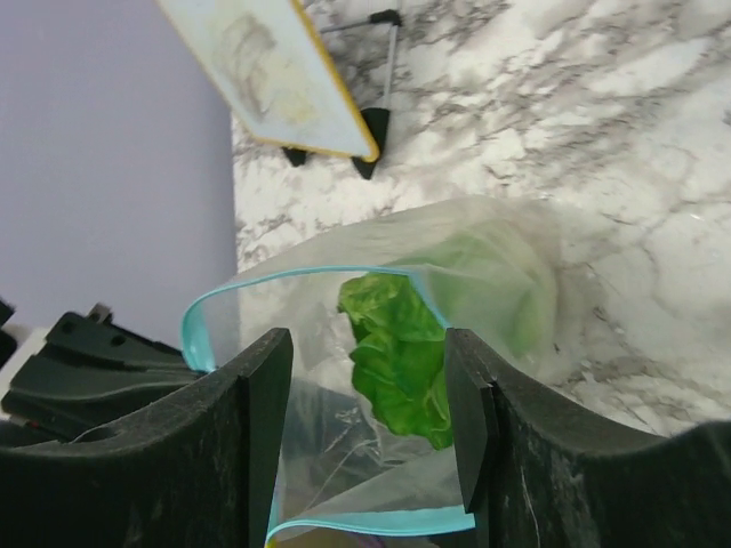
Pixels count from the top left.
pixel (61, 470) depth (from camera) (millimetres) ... 46
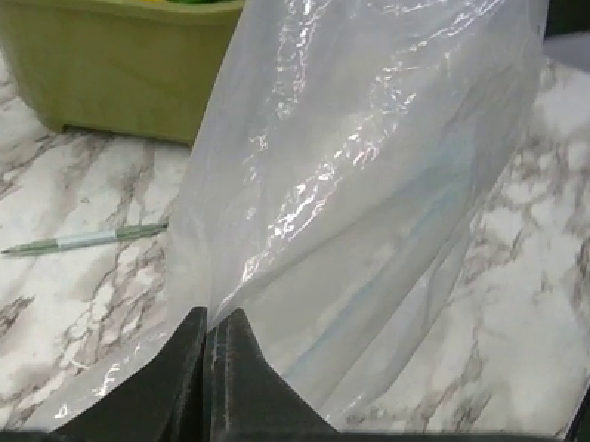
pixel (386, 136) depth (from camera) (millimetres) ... 162
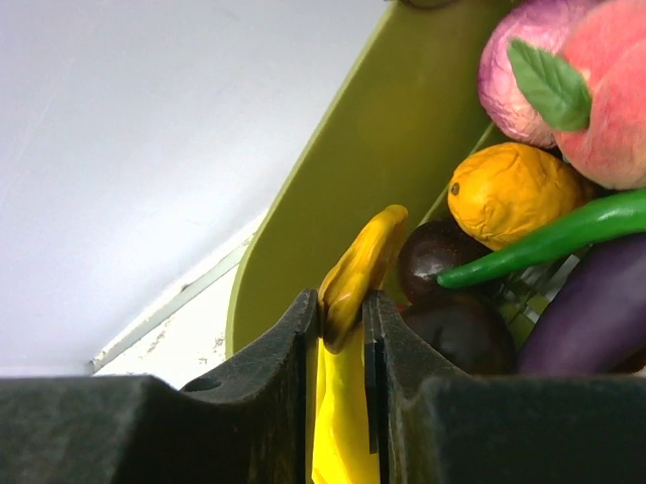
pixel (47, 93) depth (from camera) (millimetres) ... 338
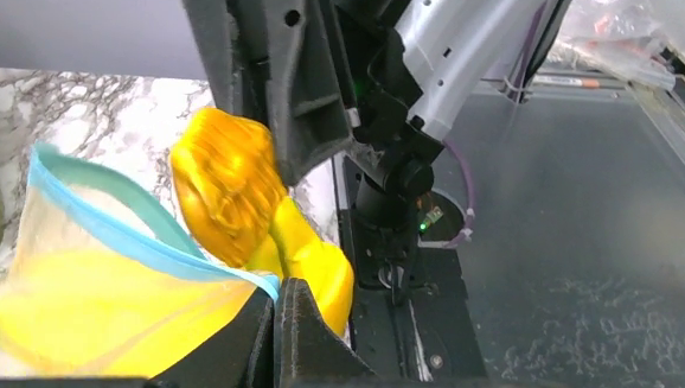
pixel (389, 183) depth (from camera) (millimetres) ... 491
